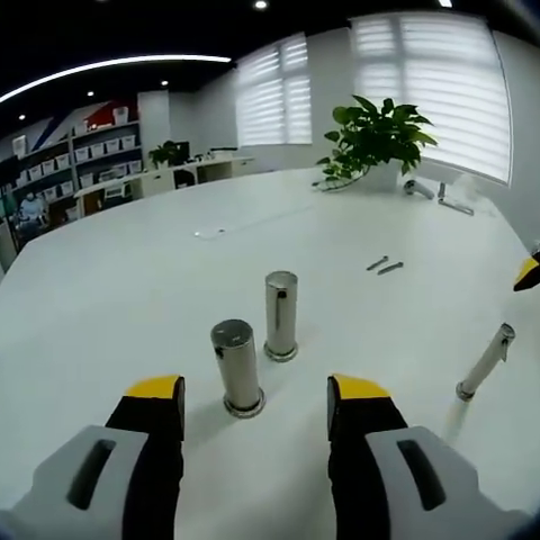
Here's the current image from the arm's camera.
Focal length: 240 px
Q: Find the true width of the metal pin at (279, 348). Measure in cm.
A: 1.8 cm
